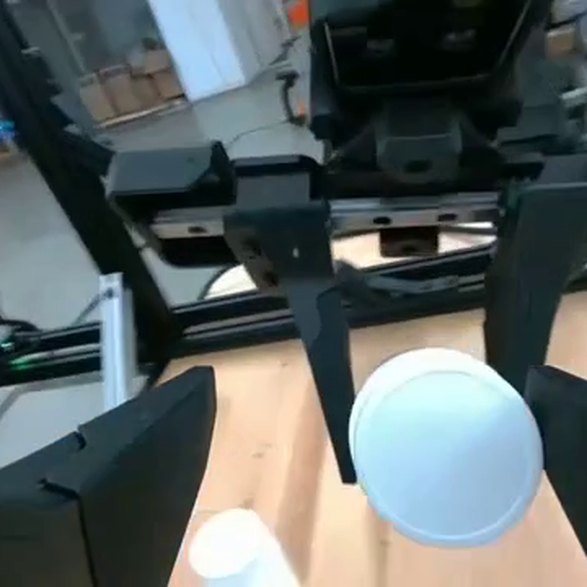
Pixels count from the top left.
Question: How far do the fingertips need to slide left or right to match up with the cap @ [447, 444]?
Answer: right: 0.014 m

